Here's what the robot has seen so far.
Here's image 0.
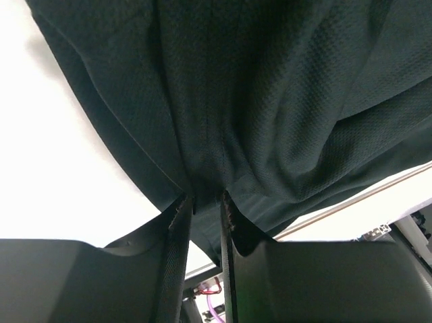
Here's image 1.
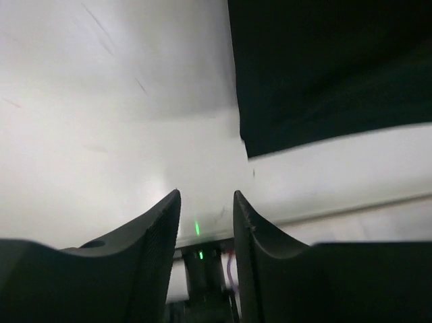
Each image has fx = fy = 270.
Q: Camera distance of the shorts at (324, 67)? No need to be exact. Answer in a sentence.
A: It's roughly 0.16 m from the lens.
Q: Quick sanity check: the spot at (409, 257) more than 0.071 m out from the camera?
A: no
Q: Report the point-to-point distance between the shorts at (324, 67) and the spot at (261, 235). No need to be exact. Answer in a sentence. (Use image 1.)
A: My estimate is 0.12 m.
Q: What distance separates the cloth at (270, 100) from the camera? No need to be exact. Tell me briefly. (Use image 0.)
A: Roughly 0.09 m from the viewpoint.
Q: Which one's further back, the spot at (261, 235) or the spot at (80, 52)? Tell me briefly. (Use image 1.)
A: The spot at (80, 52), by depth.
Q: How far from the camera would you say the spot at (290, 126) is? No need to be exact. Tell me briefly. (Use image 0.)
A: Somewhere near 0.11 m.
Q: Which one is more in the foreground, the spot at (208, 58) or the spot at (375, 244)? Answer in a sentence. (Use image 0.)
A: The spot at (375, 244) is in front.
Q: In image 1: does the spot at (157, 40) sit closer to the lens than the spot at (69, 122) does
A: yes
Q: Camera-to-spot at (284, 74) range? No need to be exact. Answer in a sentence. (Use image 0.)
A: That's 0.08 m.
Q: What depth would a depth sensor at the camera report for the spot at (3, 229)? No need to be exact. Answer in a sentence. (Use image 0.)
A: The spot at (3, 229) sits about 0.12 m away.
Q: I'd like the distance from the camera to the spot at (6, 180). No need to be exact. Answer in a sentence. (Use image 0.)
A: I'd estimate 0.09 m.
